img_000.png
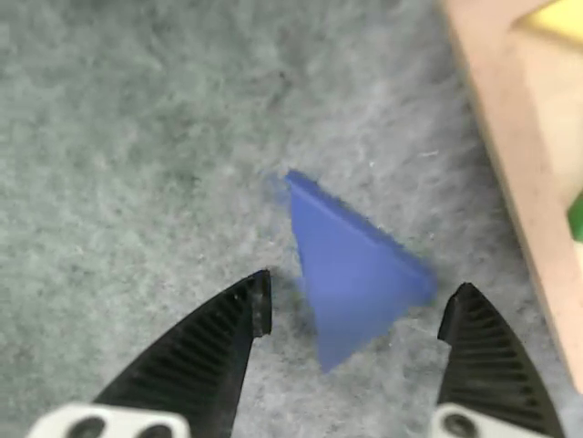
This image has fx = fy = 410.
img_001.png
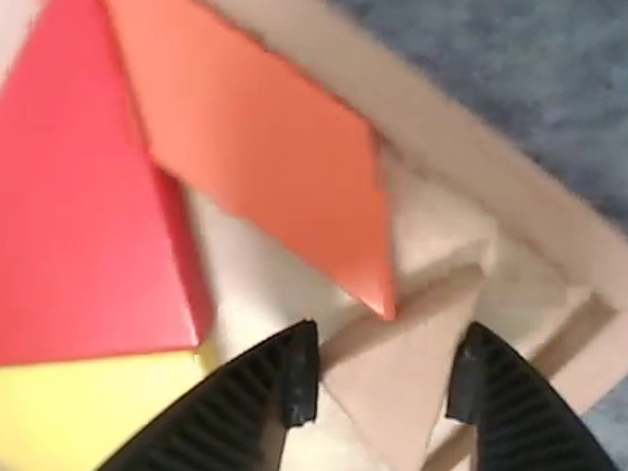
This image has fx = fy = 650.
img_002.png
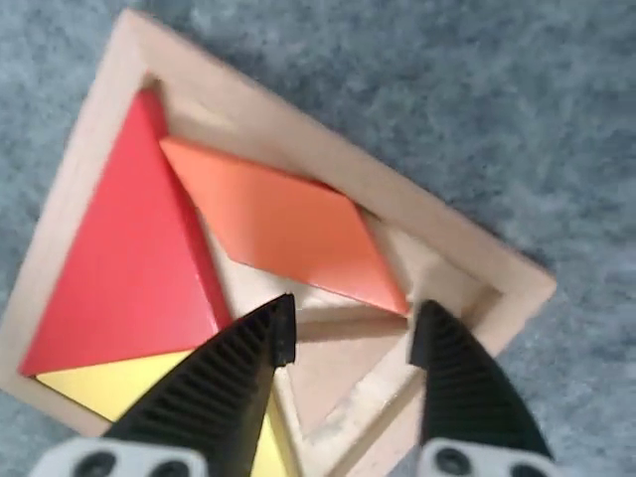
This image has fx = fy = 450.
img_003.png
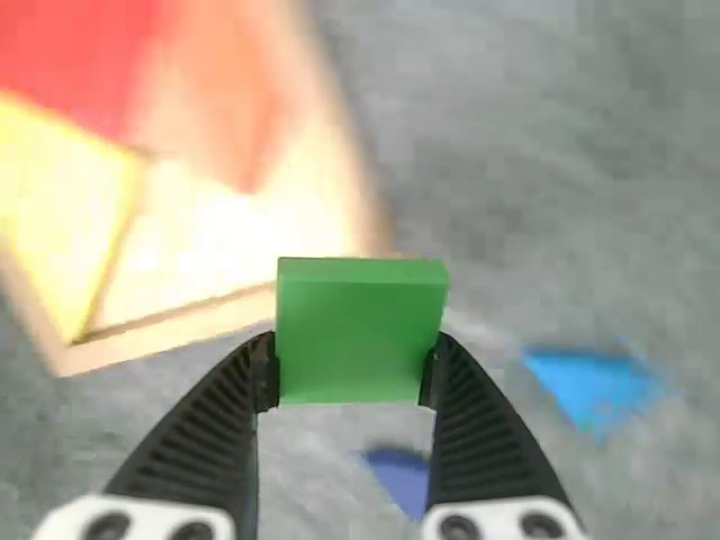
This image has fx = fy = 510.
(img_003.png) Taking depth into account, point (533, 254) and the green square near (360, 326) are 7.9cm apart.
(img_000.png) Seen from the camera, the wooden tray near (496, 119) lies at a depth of 9.0cm.
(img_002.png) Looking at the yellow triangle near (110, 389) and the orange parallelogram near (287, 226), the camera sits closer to the orange parallelogram.
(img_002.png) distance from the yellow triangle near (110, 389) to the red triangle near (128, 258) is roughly 4.6cm
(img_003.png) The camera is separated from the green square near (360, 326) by 11.4cm.
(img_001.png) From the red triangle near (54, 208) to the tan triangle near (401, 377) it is 6.8cm.
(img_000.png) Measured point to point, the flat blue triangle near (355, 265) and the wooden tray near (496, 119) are 5.3cm apart.
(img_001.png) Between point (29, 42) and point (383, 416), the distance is 8.7cm.
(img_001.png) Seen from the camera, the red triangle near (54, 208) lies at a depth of 11.9cm.
